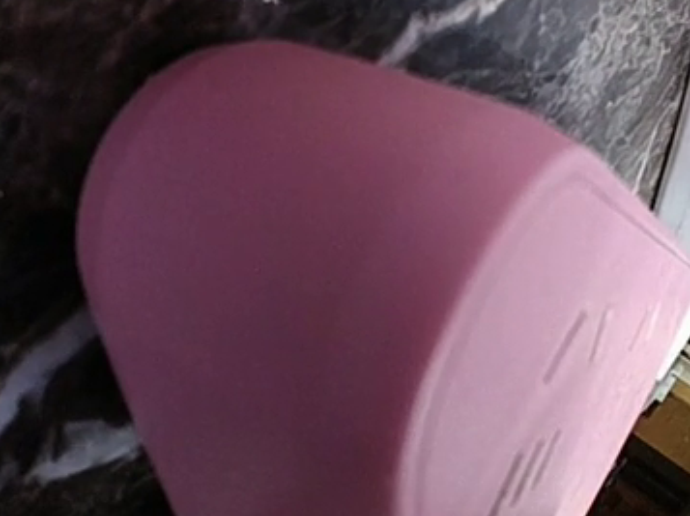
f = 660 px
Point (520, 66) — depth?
It's about 9 centimetres away.
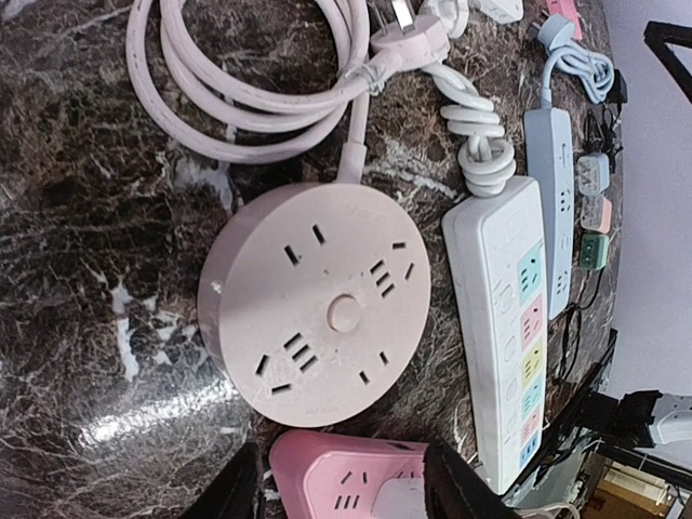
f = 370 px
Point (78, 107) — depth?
It's about 10 centimetres away.
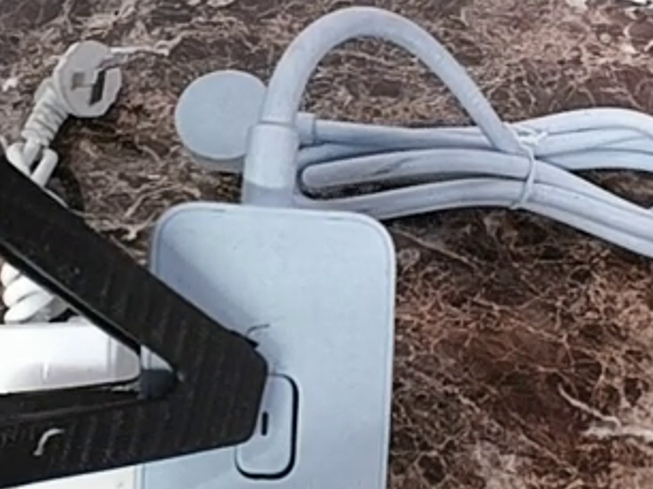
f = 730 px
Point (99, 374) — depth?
It's about 23 centimetres away.
